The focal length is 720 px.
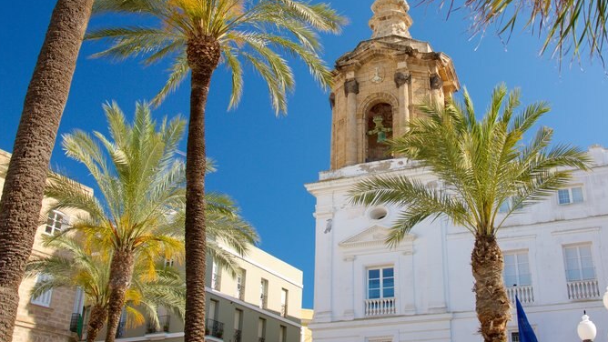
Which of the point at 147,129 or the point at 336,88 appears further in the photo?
the point at 336,88

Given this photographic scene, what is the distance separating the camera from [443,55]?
35119 mm

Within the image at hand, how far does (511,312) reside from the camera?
84.4ft

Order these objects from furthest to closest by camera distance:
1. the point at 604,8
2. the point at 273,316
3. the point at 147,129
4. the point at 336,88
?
the point at 273,316
the point at 336,88
the point at 147,129
the point at 604,8

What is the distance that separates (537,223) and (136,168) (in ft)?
47.6

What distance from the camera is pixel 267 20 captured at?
18045 millimetres

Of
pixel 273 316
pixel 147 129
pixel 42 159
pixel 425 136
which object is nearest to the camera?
pixel 42 159

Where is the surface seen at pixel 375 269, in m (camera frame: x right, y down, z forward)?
(2.85, 3.94, 28.76)

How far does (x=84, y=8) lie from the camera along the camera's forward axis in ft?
33.5

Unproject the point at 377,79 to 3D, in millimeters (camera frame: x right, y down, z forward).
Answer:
(3509, -4373, 34448)

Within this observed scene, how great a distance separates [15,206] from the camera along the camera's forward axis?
8716 millimetres

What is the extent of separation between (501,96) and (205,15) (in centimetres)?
774

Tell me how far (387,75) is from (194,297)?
21942 millimetres

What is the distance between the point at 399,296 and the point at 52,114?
20.1m

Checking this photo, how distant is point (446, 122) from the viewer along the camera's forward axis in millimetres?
18225

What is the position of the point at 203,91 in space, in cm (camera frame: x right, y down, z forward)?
(-226, -180, 1658)

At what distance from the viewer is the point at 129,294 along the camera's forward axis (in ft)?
88.6

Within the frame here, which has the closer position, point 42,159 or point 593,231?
point 42,159

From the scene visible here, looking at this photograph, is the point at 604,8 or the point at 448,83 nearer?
the point at 604,8

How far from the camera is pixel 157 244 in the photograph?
79.2ft

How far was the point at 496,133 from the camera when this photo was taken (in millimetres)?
17723

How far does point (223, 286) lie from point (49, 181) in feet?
57.2

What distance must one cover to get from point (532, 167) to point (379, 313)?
1136 cm
